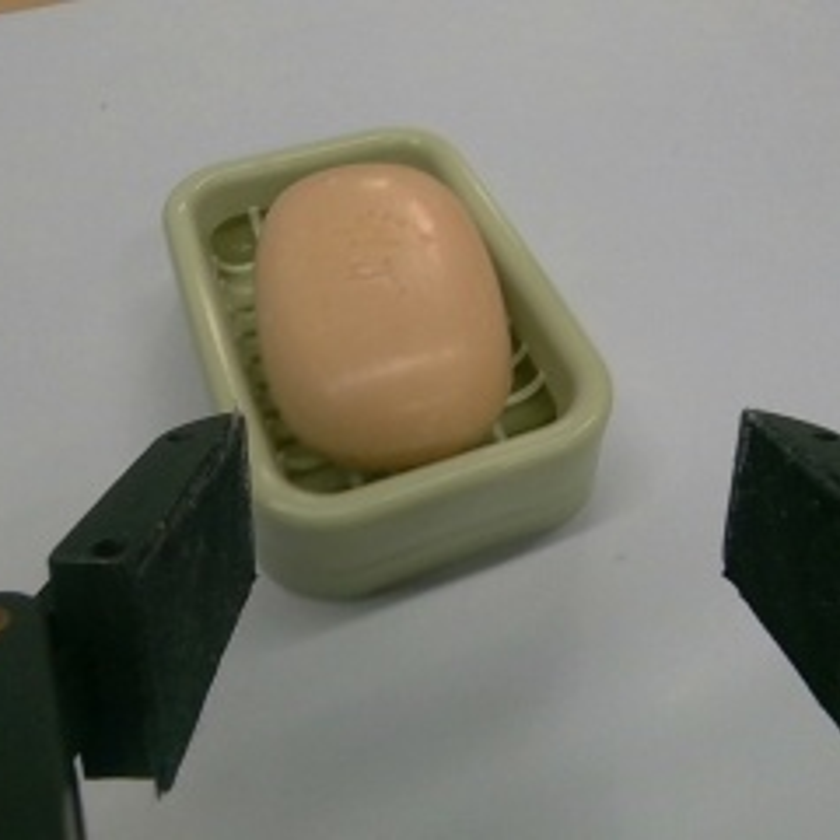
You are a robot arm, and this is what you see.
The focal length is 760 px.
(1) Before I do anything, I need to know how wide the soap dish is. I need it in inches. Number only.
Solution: 3.3
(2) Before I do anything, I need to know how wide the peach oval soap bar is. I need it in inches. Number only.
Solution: 2.2
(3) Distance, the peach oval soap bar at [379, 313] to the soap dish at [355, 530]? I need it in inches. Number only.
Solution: 1.8
